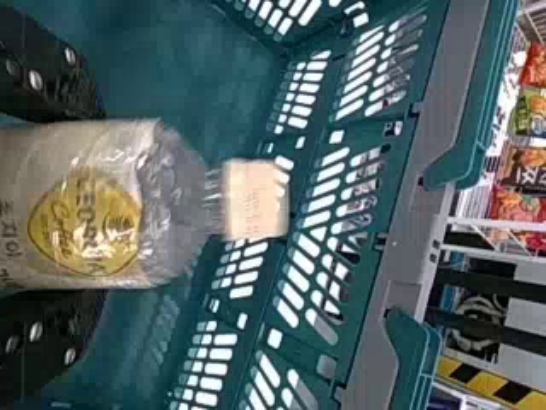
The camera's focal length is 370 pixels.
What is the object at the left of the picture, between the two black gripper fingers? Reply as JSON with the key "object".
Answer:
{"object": "plastic bottle"}
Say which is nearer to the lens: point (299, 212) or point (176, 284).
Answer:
Point (299, 212)
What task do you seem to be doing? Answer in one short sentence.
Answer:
You seem to be moving a bottle into or out of a shopping basket.
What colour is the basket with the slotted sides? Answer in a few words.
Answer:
Dark teal green
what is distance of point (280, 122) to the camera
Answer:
About 39.4 cm
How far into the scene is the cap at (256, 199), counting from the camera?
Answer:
About 15.2 cm
